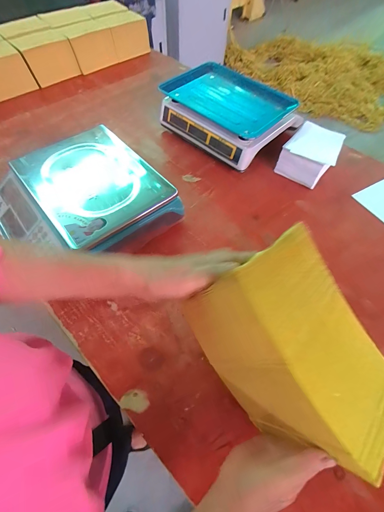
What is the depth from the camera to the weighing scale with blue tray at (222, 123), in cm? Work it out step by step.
Edges: (159, 85), (303, 119)
True size across the view ≈ 43.8 cm
Apparent size = √((303 − 159)² + (119 − 85)²) = 148 px
Focal length ≈ 250 px
Depth = focal length × true size / apparent size = 250 × 43.8 / 148 = 74.0 cm
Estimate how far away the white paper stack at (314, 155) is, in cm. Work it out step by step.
Edges: (320, 126), (297, 183)
True size across the view ≈ 16.7 cm
Apparent size = √((320 − 297)² + (183 − 126)²) = 61 px
Depth = focal length × true size / apparent size = 250 × 16.7 / 61 = 68.4 cm
